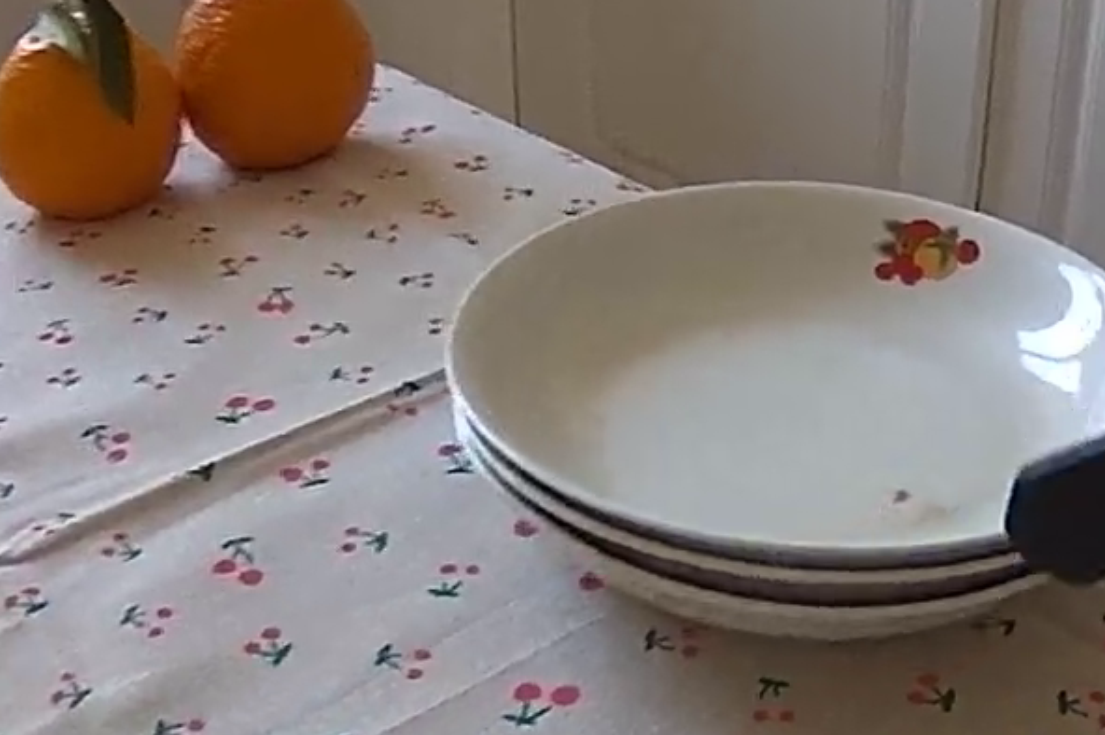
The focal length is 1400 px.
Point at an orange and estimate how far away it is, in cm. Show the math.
Position in the image: (275, 55)
Edges: (185, 98), (356, 13)
Size in pixels = √((356 - 185)² + (98 - 13)²) = 191 px
True size ≈ 7.6 cm
Distance = focal length × true size / size in pixels = 1400 × 7.6 / 191 = 55.7 cm
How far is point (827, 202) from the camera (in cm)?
41.0
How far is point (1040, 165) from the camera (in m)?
1.020
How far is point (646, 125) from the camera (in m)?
1.396
